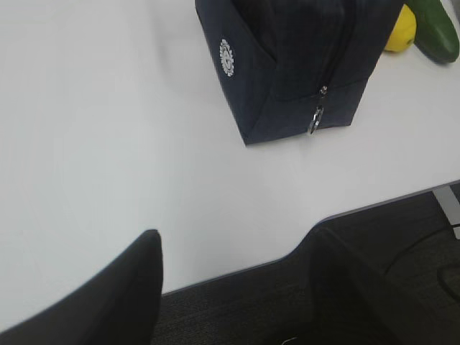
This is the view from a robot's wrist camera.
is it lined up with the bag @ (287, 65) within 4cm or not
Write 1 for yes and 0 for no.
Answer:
0
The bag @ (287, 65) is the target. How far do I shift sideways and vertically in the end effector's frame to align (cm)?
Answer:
To line the gripper up with the bag @ (287, 65) in its own frame, it should move 3.8cm to the right and 4.6cm up.
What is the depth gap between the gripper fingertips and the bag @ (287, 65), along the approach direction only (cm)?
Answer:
Along where the gripper points, the separation between its tips and the bag @ (287, 65) is 15.9cm.
